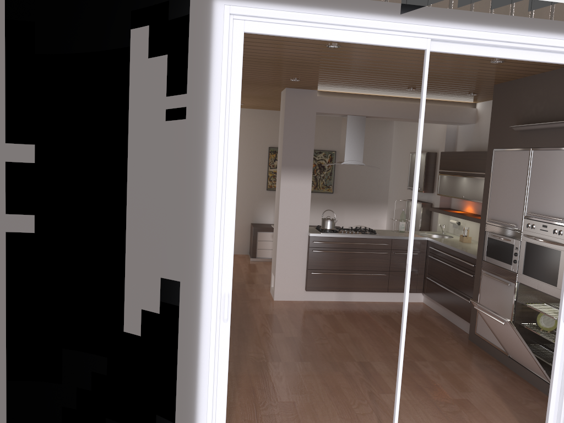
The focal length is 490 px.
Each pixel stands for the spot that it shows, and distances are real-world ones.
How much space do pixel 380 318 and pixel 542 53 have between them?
12.2 ft

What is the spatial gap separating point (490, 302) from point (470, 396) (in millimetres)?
1259

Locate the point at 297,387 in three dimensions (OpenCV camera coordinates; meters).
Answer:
(0.12, 1.42, 3.94)

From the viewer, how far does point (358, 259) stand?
6341 millimetres

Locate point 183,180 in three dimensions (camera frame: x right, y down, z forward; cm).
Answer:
(-53, -16, 260)

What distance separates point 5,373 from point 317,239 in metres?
4.15

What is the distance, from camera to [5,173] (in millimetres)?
2465

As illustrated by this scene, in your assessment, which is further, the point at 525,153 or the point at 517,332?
the point at 525,153

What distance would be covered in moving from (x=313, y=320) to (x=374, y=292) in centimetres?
120

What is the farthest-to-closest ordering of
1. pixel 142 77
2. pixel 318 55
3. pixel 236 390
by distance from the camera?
1. pixel 318 55
2. pixel 236 390
3. pixel 142 77

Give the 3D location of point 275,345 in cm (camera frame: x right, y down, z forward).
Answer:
(-6, 132, 480)

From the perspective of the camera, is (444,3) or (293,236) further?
(293,236)

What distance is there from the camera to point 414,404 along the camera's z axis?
12.4 ft

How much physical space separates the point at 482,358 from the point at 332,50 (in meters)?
3.26

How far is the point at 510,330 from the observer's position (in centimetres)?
402

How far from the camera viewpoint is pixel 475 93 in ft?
18.4

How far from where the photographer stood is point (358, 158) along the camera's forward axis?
20.8 ft

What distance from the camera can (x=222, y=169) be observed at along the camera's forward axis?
2.63 m

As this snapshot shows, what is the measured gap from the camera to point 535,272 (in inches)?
168

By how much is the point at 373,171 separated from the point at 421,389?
19.1ft

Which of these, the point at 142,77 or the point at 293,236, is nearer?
the point at 142,77

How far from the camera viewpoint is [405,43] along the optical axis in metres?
2.71

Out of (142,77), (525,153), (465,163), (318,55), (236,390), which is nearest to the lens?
(142,77)
